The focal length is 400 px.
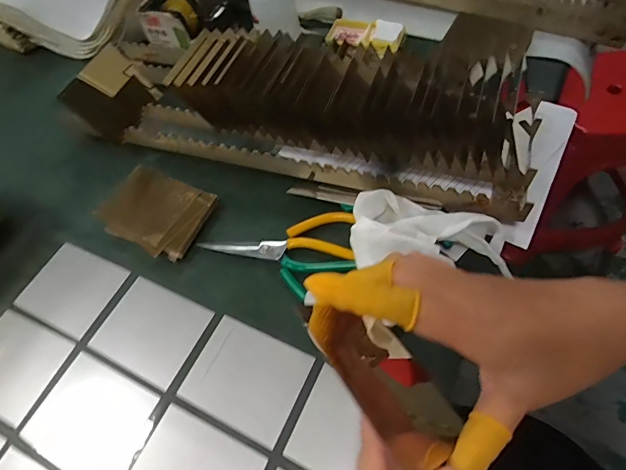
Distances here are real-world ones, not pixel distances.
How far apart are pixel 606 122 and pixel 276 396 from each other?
971 millimetres

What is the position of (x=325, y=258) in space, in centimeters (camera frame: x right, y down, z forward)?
(1.3, 2.4, 39.8)

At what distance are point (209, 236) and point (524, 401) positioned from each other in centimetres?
33.0

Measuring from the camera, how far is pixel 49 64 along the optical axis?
0.66 meters

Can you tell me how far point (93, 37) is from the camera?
0.61m

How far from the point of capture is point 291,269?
1.314ft

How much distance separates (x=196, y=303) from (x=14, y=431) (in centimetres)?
18.5

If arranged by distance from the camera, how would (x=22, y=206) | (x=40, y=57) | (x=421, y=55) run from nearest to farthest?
1. (x=22, y=206)
2. (x=421, y=55)
3. (x=40, y=57)

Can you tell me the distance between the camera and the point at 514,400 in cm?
20.4

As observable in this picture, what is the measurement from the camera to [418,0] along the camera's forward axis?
0.58 metres

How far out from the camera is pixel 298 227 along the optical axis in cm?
41.6

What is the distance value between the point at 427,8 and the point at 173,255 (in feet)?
1.62

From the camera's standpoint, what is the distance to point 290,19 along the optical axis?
523 millimetres

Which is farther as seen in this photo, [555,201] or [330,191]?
[555,201]

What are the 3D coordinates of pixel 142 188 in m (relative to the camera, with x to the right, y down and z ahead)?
(-0.200, -0.055, 0.468)

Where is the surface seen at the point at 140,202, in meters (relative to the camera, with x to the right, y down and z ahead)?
(-0.198, -0.038, 0.457)

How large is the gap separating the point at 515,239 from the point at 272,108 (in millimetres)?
276

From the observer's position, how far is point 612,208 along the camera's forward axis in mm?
1189

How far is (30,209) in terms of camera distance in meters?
0.45

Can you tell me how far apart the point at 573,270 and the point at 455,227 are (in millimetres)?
963

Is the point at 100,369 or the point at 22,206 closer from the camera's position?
the point at 100,369

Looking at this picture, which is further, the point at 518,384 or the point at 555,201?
the point at 555,201

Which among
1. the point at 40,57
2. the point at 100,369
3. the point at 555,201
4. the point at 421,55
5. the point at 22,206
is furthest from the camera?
the point at 555,201
